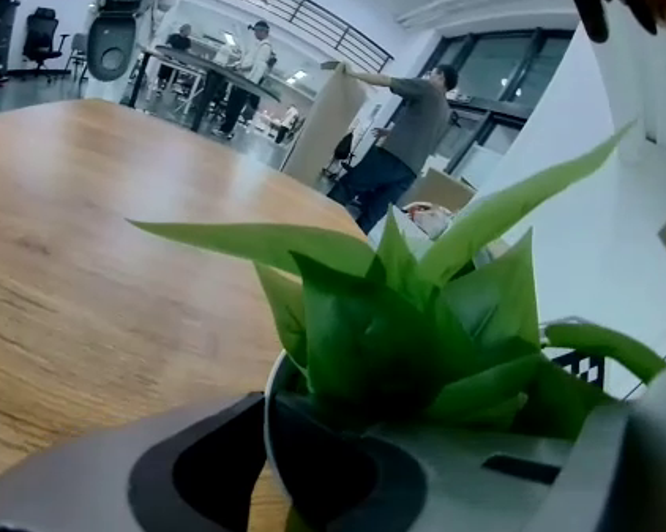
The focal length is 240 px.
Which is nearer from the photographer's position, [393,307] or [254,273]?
[393,307]

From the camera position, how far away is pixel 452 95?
12.551 ft

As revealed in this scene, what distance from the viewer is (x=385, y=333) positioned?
8.7 centimetres

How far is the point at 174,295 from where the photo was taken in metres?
0.179

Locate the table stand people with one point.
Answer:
(400, 134)

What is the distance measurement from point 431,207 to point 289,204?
3045mm

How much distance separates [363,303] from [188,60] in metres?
1.583

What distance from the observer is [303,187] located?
877 millimetres

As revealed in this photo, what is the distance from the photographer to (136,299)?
0.491ft

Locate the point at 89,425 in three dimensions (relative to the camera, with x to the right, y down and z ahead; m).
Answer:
(-0.128, 0.091, 0.070)

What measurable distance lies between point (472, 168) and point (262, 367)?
4.198 metres

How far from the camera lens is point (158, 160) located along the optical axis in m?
0.365

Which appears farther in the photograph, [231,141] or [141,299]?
[231,141]

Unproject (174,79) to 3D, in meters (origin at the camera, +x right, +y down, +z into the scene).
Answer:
(-2.905, -3.896, 3.398)

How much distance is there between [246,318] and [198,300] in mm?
51

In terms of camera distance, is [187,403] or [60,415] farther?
[187,403]

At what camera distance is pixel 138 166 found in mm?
303

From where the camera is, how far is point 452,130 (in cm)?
386.3
